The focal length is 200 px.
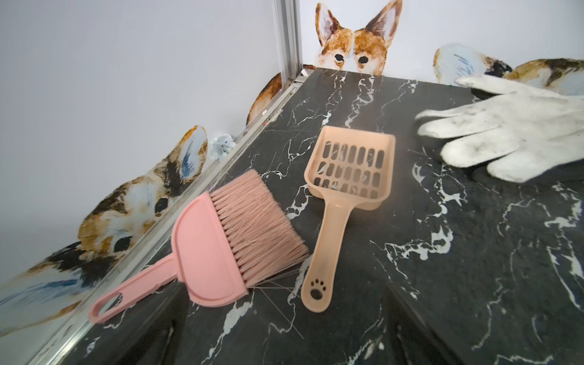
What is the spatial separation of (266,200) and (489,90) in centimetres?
30.3

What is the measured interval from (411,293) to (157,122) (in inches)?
12.59

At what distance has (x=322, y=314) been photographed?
0.16 metres

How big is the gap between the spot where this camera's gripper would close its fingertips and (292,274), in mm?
91

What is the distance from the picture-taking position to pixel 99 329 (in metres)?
0.18

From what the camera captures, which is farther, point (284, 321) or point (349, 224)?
point (349, 224)

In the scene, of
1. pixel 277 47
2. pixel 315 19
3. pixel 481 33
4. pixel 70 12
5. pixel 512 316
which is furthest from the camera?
pixel 277 47

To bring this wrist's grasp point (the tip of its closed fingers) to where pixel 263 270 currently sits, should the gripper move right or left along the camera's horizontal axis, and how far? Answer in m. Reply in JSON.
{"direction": "left", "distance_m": 0.021}

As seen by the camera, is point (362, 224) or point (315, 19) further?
point (315, 19)

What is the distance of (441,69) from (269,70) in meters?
0.31

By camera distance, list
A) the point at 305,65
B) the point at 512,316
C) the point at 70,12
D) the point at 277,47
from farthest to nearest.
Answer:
the point at 305,65 → the point at 277,47 → the point at 70,12 → the point at 512,316

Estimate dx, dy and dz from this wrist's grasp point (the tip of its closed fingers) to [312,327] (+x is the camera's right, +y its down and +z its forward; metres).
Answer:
(0.019, 0.057, 0.062)

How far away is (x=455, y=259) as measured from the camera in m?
0.17

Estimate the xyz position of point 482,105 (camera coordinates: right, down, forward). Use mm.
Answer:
(229, -81, 239)

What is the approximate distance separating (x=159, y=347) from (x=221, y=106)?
1.047 feet

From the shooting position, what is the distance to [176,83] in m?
0.27

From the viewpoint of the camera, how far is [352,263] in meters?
0.18

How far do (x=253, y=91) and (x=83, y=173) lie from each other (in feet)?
0.92

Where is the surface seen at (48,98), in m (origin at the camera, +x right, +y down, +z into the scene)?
(-0.208, -0.066, 0.176)

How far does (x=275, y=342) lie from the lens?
0.15 meters

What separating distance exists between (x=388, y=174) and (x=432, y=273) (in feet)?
0.29

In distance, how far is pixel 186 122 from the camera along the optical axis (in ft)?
0.96

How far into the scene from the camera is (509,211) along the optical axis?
0.19 m

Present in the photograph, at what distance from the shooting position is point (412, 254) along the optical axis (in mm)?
180

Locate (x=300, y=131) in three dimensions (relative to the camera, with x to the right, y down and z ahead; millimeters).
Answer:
(19, -65, 301)

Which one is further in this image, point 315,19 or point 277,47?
point 277,47

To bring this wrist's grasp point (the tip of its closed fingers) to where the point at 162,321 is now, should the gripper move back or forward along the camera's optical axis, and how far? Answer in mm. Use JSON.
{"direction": "back", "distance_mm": 22}
